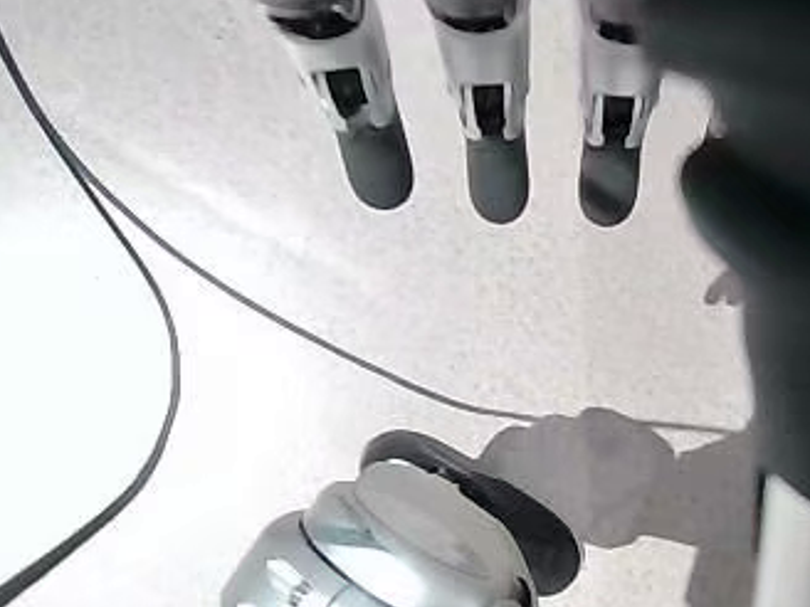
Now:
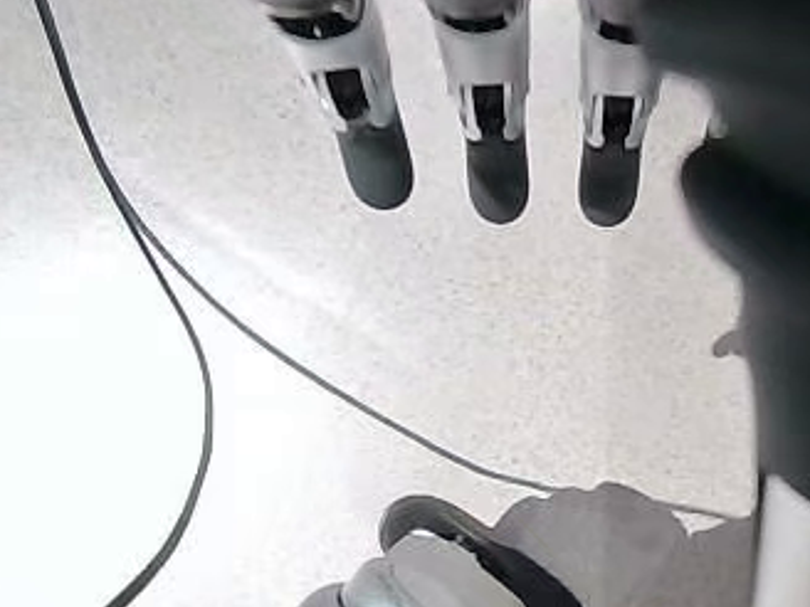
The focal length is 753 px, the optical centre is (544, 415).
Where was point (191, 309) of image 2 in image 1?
[142, 252]
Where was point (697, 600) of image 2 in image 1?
[686, 519]
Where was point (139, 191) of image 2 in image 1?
[74, 128]
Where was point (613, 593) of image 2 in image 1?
[601, 515]
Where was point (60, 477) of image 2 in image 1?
[24, 434]
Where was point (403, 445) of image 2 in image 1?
[376, 382]
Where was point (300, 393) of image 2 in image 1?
[264, 333]
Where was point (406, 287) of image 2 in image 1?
[366, 216]
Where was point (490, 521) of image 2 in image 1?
[472, 453]
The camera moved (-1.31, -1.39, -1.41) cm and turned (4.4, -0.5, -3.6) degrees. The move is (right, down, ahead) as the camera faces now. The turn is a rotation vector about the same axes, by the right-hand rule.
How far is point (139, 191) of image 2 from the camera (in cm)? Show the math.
Match in image 1: (74, 128)
Lens distortion: too large to triangulate
Depth ~ 61.3 cm
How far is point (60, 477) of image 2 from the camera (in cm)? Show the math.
Match in image 1: (24, 434)
Lens distortion: too large to triangulate
Depth ~ 58.8 cm
